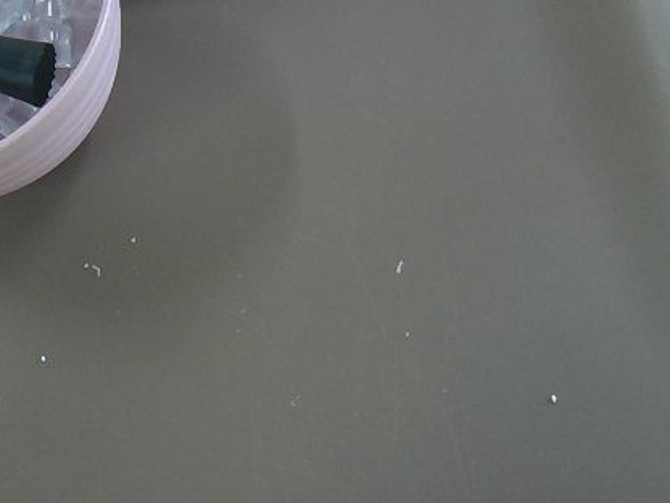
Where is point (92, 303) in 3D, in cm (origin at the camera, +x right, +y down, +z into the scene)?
(-13.2, 2.8, 40.0)

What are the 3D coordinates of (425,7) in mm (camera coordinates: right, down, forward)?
(54, -146, 458)

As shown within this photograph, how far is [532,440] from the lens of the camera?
36.9 centimetres

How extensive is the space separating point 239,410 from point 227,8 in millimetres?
246

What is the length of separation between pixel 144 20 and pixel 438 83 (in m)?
0.186

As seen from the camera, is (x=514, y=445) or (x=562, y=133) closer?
(x=514, y=445)

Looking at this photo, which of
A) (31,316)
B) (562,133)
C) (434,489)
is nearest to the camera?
(434,489)

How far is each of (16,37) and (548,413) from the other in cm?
31.9

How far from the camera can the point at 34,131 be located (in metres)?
0.331

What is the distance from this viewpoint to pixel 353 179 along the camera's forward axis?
42.1cm

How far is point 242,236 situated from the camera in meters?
0.411

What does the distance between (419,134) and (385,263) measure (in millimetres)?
79

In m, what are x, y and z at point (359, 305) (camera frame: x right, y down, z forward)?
(0.013, 0.028, 0.395)

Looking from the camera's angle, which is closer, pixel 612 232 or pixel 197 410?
pixel 197 410

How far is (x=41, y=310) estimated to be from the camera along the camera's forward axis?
1.313ft

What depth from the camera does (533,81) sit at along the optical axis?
1.435 feet

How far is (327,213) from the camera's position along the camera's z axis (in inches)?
16.29

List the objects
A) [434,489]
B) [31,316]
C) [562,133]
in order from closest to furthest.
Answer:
[434,489] < [31,316] < [562,133]

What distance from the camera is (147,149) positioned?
43.2 cm

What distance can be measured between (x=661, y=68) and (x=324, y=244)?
216mm

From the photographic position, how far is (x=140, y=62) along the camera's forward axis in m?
0.452

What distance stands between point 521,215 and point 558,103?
0.236 ft

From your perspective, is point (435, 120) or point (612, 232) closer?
point (612, 232)
